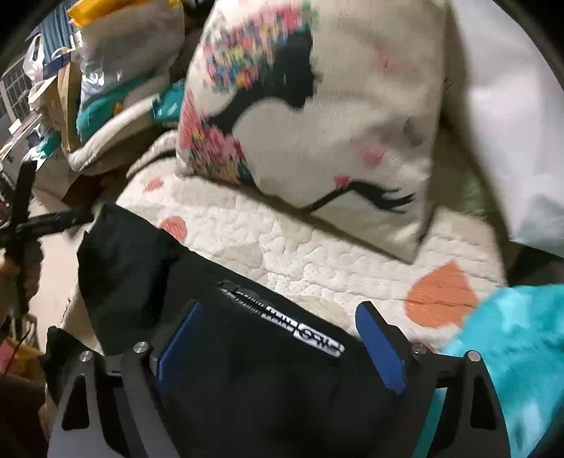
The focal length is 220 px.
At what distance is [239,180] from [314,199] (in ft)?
0.338

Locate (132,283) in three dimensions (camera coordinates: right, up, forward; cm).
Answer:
(-16.9, -4.7, 20.5)

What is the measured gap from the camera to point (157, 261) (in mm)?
222

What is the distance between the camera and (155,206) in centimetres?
30.3

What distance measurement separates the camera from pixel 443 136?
220 millimetres

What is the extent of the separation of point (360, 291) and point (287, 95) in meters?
0.207

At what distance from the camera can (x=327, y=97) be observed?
0.525ft

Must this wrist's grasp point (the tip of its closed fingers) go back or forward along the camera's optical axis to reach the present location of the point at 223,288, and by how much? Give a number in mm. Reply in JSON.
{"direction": "forward", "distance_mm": 77}

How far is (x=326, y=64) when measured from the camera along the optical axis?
145 mm

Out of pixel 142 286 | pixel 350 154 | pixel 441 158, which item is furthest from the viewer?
pixel 441 158

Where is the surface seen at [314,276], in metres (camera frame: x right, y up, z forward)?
(0.037, -0.035, 0.225)

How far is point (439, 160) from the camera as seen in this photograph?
23.0 cm

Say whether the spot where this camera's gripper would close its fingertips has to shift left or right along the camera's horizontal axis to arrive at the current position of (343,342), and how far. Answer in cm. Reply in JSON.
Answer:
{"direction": "right", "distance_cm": 5.6}

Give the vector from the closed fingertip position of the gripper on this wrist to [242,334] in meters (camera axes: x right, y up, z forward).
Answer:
(-0.034, -0.046, 0.049)

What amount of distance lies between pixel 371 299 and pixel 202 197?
257mm

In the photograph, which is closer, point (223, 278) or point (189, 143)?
point (223, 278)

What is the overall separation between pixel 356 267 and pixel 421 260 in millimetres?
81

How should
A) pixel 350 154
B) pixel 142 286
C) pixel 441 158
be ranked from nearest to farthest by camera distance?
1. pixel 350 154
2. pixel 142 286
3. pixel 441 158

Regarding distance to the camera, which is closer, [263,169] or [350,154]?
[350,154]

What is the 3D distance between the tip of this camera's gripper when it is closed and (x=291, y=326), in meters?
0.064

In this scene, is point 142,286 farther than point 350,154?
Yes

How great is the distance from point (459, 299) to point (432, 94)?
0.742ft

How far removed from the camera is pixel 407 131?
0.522 feet

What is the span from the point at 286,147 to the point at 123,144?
16.88 inches

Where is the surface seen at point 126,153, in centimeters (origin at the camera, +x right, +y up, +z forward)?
(-36.5, 21.1, 38.8)

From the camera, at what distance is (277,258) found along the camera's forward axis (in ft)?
0.789

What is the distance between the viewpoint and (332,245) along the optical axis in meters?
0.237
